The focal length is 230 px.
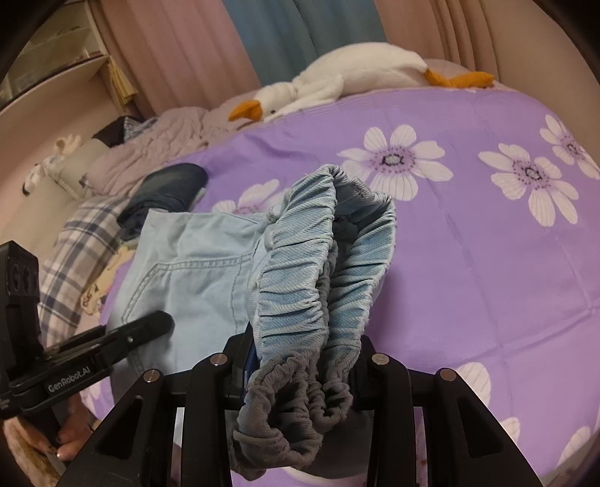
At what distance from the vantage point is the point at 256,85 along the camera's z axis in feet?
3.546

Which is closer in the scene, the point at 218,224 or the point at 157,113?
the point at 218,224

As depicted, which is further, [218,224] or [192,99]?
[192,99]

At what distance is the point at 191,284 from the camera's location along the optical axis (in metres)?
0.163

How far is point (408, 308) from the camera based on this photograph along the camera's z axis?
0.213 m

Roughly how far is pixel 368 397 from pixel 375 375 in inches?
0.41

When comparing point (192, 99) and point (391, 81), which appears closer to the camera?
point (391, 81)

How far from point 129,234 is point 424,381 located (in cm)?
68.8

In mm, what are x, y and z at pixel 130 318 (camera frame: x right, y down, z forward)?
(-129, 46, 138)

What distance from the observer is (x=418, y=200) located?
12.01 inches

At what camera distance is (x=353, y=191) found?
0.100 meters

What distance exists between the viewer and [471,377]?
0.469 feet

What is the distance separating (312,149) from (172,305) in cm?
45.1

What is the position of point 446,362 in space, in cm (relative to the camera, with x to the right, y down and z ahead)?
(13.4, 9.5, 16.3)

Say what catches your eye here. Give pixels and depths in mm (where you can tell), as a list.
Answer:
- pants [195,262]: 168 mm
- plaid pillow [75,255]

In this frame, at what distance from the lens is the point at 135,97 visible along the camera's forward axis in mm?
1016

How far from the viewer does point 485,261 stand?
206 millimetres

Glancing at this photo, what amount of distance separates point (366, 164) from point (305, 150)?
6.17 inches
